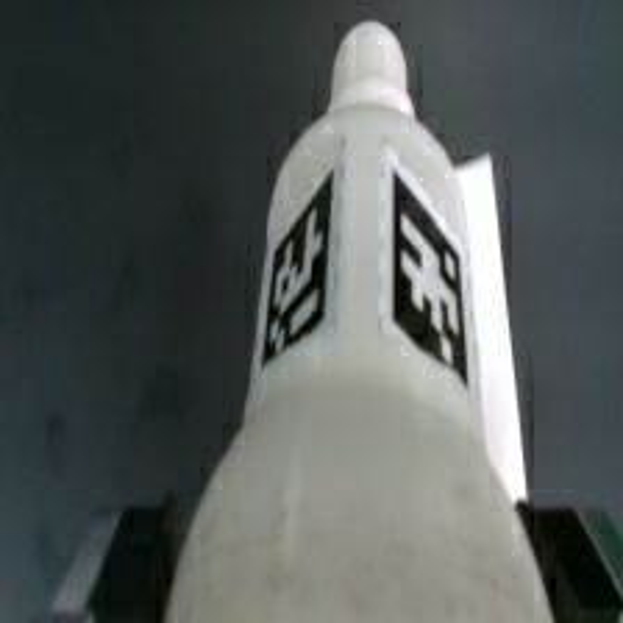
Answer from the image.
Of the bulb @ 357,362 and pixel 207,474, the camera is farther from pixel 207,474.
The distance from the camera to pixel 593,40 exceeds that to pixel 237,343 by 35 millimeters.
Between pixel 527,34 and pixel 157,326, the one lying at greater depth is pixel 527,34.
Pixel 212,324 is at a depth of 191 millimeters.
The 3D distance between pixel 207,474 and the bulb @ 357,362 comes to 144 millimeters.
